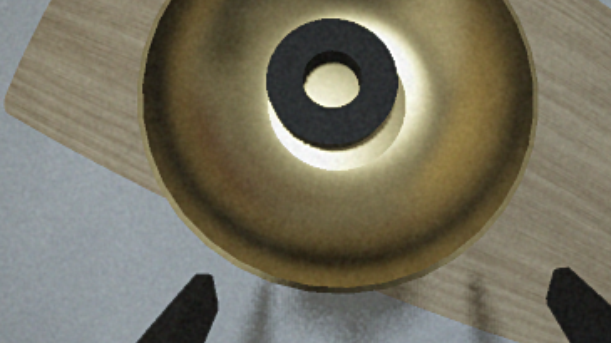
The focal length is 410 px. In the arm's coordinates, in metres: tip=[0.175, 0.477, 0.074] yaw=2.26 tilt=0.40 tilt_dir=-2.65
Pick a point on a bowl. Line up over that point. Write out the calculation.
Bowl: pixel (377, 181)
Spot straight below the gripper: (358, 252)
Offset right in the picture ≈ 0.013 m
Offset up in the picture ≈ 0.037 m
Picture right, in the arm's axes = (cos(yaw), sin(yaw)) = (cos(2.26), sin(2.26)) = (-0.636, 0.772)
Picture up, in the arm's axes = (-sin(yaw), cos(yaw)) = (-0.772, -0.636)
Move = offset right × picture right + offset up × picture up = 0.013 × (-0.636, 0.772) + 0.037 × (-0.772, -0.636) = (-0.037, -0.013) m
New position = tip + move = (0.175, 0.477) + (-0.037, -0.013) = (0.138, 0.464) m
Distance to move = √((-0.037)² + (-0.013)²) = 0.039 m
Lined up already (within 0.02 m)? 0.039 ≥ 0.02, so no
